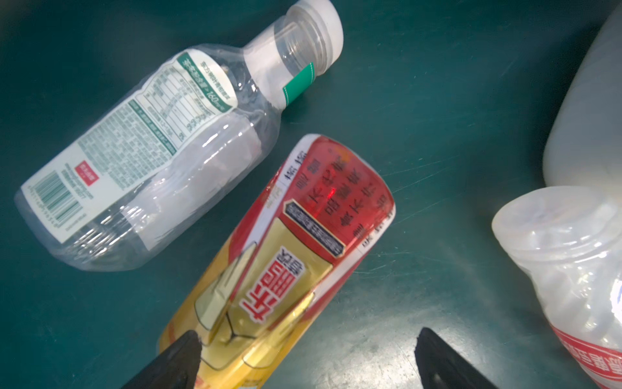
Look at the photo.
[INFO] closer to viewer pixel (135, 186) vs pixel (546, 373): Pixel (135, 186).
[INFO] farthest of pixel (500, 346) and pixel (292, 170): Pixel (500, 346).
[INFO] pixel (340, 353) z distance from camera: 0.170 m.
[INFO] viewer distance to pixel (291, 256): 0.106 m.
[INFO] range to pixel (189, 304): 0.115 m.
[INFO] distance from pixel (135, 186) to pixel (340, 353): 0.173 m.
